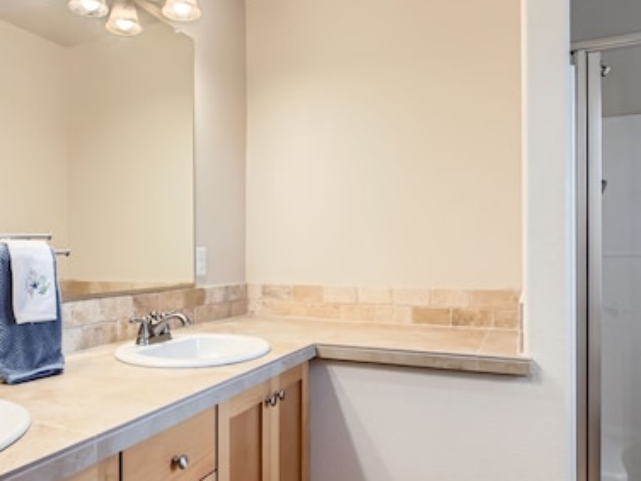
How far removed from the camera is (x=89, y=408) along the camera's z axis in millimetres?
977

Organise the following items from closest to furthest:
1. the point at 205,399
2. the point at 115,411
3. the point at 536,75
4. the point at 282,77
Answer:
the point at 115,411 → the point at 205,399 → the point at 536,75 → the point at 282,77

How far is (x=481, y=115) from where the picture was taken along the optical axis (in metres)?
2.11

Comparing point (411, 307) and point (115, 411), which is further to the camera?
point (411, 307)

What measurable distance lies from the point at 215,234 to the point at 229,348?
61 cm

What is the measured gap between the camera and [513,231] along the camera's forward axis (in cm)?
206

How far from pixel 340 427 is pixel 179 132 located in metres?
1.23

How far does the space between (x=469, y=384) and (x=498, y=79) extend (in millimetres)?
1152

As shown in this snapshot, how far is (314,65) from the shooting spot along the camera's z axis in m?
2.34

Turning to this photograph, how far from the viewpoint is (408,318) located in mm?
2169

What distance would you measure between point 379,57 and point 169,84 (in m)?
0.86

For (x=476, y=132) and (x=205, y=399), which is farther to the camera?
(x=476, y=132)

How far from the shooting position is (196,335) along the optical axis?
5.94 ft

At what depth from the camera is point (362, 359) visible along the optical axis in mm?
1652

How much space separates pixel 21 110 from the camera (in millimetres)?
1401

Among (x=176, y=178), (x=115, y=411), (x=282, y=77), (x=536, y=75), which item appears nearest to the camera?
(x=115, y=411)

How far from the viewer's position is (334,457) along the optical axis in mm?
1709

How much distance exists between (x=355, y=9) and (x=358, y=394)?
5.15ft

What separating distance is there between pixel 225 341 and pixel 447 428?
0.74 m

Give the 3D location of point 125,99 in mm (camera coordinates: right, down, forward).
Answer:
(-697, -500, 1834)

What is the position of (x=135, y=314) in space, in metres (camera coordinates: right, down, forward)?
(-0.63, 0.25, 1.74)

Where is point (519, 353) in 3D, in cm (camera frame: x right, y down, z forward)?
(55, 32, 158)

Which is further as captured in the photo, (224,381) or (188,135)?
(188,135)
